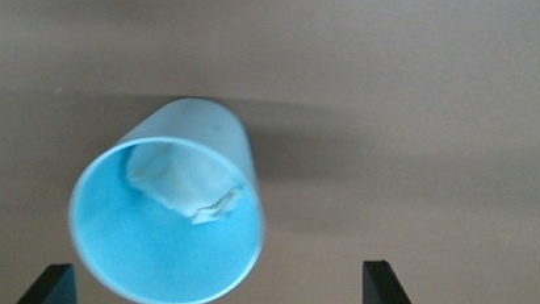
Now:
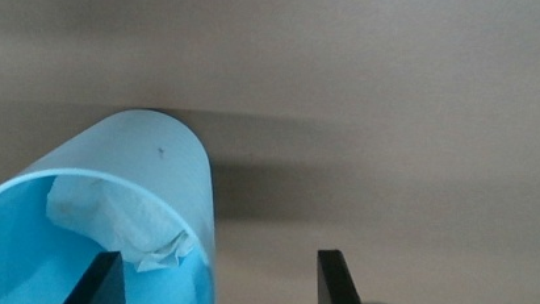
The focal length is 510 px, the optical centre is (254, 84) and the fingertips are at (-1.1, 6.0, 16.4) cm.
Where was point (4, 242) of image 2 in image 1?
[100, 199]
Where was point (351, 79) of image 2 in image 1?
[362, 69]
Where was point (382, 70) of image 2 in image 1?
[389, 60]
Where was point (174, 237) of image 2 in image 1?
[221, 196]
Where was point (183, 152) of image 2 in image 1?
[229, 128]
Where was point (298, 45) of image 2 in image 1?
[316, 42]
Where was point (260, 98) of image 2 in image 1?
[286, 86]
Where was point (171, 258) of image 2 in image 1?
[221, 212]
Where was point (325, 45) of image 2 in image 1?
[338, 41]
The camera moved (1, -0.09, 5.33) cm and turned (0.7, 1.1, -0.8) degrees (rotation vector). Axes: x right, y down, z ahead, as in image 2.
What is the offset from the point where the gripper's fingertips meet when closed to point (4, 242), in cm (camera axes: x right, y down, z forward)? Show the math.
Same point in image 1: (100, 199)
Lens distortion: small
Without the rotation = (100, 199) rotated by (-0.7, -1.1, 0.8) degrees = (87, 204)
Parallax in x = 87 - 4 = 83 px
Pixels from centre = 87 - 254 = -167 px
Depth = (focal length * move right - pixels from centre * move ahead) / parallax = (510 * 1 - (-167) * 5.33) / 83 = (510 - (-890.11)) / 83 = 1400.11 / 83 = 16.9 cm
Right of the camera = (x - centre x) * depth / focal length = (4 - 254) * 16.9 / 510 = -8.3 cm
Down from the camera = (y - centre y) * depth / focal length = (242 - 84) * 16.9 / 510 = 5.2 cm
From the fingertips = (right, down, depth) - fingertips = (-8.3, 5.2, 16.9) - (-1.1, 6.0, 16.4) = (-7.2, -0.8, 0.5) cm
Would the fingertips close on that exact spot? no
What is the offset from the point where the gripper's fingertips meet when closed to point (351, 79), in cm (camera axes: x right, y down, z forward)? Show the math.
Same point in image 1: (362, 69)
Lens distortion: small
Without the rotation = (362, 69) rotated by (-0.7, -1.1, 0.8) degrees = (352, 77)
Parallax in y = 77 - 79 = -2 px, too small to triangulate
Depth: about 20.4 cm
Right of the camera = (x - centre x) * depth / focal length = (351 - 254) * 20.4 / 510 = 3.9 cm
Down from the camera = (y - centre y) * depth / focal length = (79 - 84) * 20.4 / 510 = -0.2 cm
From the fingertips = (right, down, depth) - fingertips = (3.9, -0.2, 20.4) - (-1.1, 6.0, 16.4) = (5.0, -6.2, 4.0) cm
Would the fingertips close on that exact spot? no
